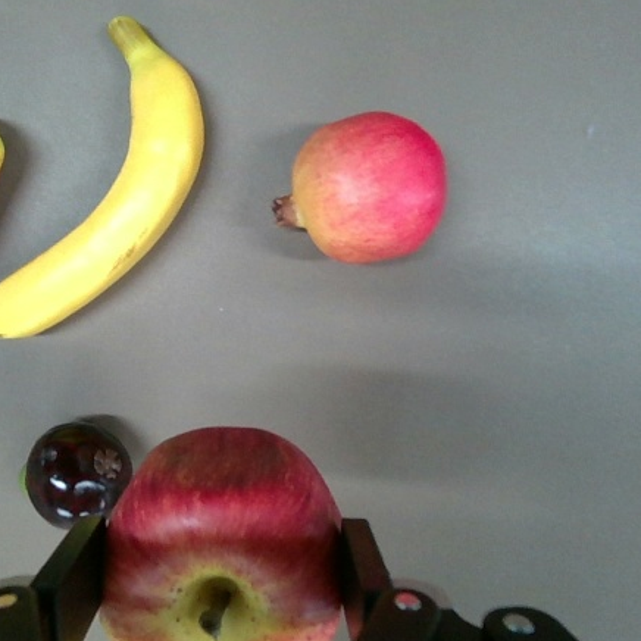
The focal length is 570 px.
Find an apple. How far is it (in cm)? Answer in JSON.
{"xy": [221, 593], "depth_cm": 14.3}
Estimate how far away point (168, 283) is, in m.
0.342
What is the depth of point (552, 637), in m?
0.100
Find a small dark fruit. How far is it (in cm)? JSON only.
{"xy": [78, 471], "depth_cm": 31.2}
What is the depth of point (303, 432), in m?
0.356
